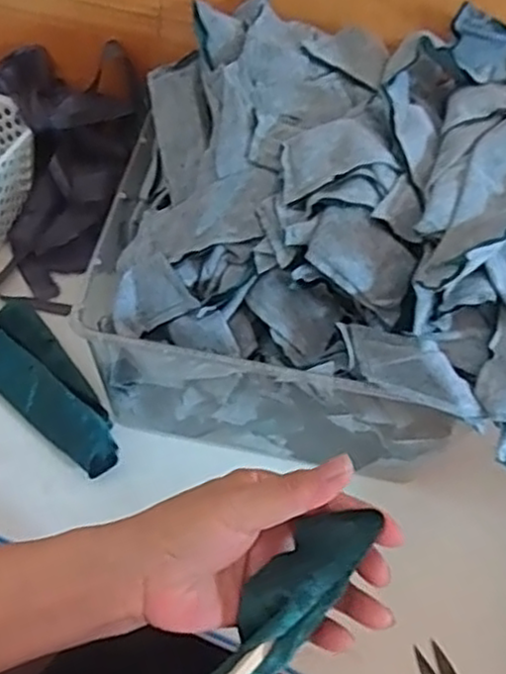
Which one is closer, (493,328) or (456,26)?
(493,328)

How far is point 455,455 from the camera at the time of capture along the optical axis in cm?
60.5

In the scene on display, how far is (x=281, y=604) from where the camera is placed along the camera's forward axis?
0.348 metres

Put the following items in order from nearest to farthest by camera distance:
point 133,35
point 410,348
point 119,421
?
1. point 410,348
2. point 119,421
3. point 133,35

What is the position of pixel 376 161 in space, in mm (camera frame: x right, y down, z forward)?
(80, -118, 491)

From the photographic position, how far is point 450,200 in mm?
474

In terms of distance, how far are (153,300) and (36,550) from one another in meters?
0.225

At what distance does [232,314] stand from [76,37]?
39.6cm

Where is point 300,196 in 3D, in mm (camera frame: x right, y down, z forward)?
(30, -97, 493)

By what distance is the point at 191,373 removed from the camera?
1.629 ft

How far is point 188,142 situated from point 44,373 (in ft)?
0.757

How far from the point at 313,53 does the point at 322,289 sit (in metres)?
0.201

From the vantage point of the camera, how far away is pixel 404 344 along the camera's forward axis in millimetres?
455

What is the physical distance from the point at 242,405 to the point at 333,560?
20.6 centimetres

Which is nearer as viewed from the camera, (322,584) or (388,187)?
(322,584)

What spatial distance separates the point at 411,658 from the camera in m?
0.507

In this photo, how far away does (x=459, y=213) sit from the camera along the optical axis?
0.471 metres

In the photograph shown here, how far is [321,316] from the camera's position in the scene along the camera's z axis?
0.514 metres

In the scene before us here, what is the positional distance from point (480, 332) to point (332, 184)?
137 mm

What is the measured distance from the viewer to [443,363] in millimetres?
448

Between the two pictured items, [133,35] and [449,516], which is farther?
[133,35]

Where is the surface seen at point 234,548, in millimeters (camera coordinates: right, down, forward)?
(-11, 103, 343)

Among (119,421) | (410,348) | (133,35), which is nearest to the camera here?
(410,348)
